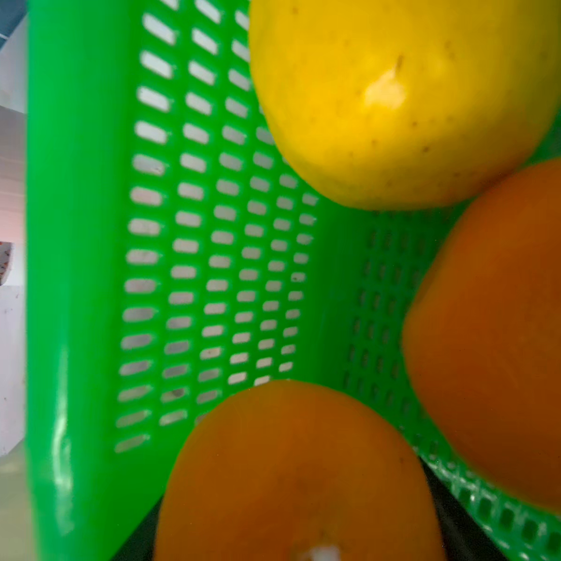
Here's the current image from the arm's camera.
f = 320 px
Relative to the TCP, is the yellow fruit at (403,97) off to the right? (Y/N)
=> Y.
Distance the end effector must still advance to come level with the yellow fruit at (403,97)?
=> 1.0 cm.
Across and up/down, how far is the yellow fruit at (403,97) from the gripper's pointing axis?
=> Right 2.1 cm, up 9.2 cm.
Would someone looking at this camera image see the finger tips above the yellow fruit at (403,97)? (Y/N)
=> N.
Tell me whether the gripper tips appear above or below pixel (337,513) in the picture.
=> Above.
